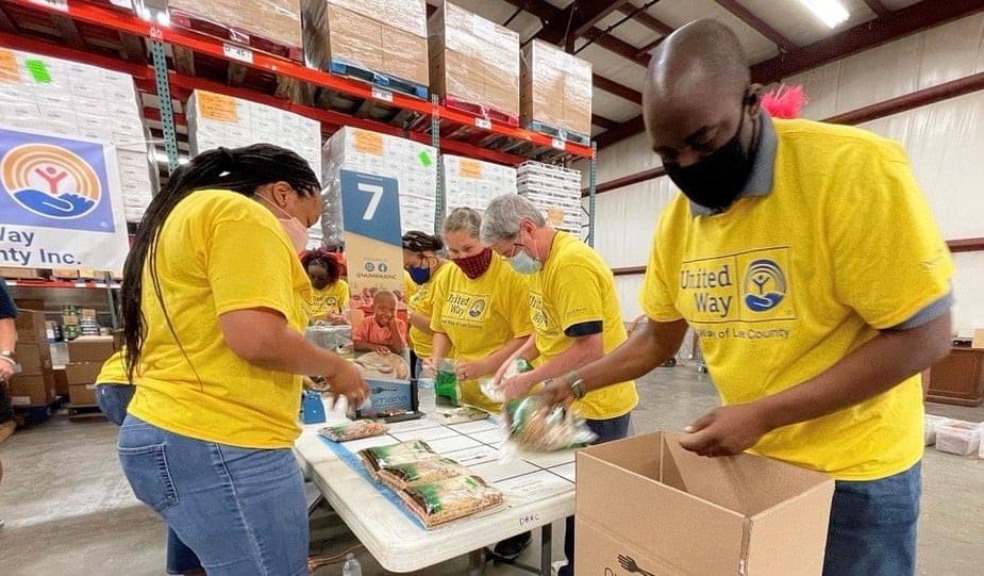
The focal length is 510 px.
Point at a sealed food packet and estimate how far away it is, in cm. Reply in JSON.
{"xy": [450, 498], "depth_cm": 82.9}
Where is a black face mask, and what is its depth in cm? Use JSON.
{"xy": [716, 173], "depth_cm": 71.6}
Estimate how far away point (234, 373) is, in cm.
80.9
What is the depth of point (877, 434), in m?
0.699
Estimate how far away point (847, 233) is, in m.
0.648
